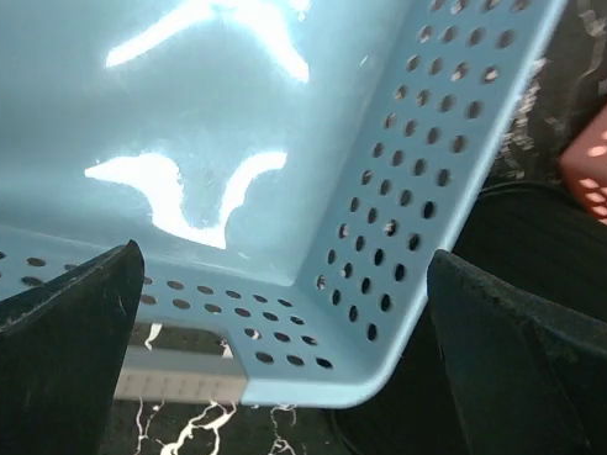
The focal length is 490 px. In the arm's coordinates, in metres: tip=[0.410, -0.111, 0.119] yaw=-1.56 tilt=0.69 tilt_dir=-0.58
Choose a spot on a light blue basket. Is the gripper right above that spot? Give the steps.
Light blue basket: pixel (186, 79)
Going straight down, the gripper lands at: (202, 184)
Gap right in the picture ≈ -0.004 m
Gap up in the picture ≈ 0.049 m
Picture right, in the arm's axes = (cos(yaw), sin(yaw)) = (cos(-1.56), sin(-1.56)) = (0.011, -1.000)
Picture up, in the arm's axes = (-sin(yaw), cos(yaw)) = (1.000, 0.011)
Move = gap right * picture right + gap up * picture up = -0.004 * (0.011, -1.000) + 0.049 * (1.000, 0.011) = (0.049, 0.005) m
New position = tip + move = (0.410, -0.111) + (0.049, 0.005) = (0.459, -0.106) m
Length of the move = sqrt(0.049^2 + 0.005^2) = 0.049 m
Lined up (within 0.02 m)? 0.049 >= 0.02, so no
